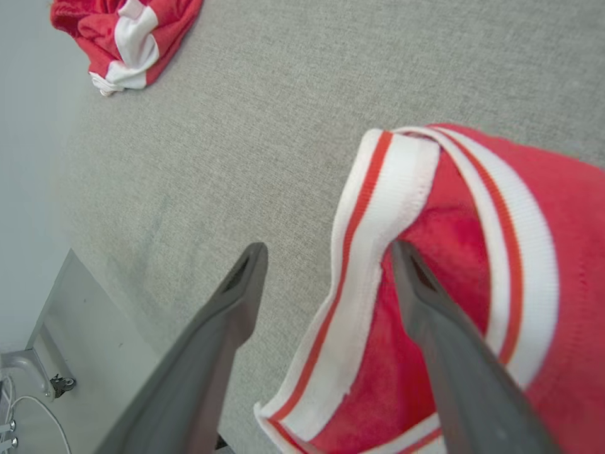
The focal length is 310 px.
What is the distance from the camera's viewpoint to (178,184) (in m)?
0.251

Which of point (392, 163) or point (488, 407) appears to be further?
point (392, 163)

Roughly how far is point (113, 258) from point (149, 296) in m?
0.067

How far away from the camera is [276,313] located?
19.2cm

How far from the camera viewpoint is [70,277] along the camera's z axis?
39.52 inches

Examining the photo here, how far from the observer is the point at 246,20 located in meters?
0.238

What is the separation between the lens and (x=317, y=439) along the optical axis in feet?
0.384

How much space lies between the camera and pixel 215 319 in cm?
7.6

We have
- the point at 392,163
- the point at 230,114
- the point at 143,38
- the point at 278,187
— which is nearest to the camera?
the point at 392,163

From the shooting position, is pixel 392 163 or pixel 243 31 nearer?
pixel 392 163

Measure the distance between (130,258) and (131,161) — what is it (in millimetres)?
89

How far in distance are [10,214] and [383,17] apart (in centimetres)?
97.2

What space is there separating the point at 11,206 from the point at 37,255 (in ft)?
0.605

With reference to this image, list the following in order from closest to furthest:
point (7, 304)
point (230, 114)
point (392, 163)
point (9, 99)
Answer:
point (392, 163) < point (230, 114) < point (9, 99) < point (7, 304)

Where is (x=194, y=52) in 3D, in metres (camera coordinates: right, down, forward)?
(-0.091, -0.148, 0.264)

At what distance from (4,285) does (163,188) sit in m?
0.982

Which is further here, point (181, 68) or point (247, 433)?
point (181, 68)

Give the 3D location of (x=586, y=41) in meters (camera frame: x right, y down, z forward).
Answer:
(0.128, -0.083, 0.128)

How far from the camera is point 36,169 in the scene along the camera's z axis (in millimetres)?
745

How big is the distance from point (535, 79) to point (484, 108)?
0.081 feet

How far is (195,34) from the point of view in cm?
26.9

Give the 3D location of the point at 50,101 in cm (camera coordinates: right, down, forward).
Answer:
(-55.4, -27.5, 68.7)

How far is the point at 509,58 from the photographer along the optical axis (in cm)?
14.2
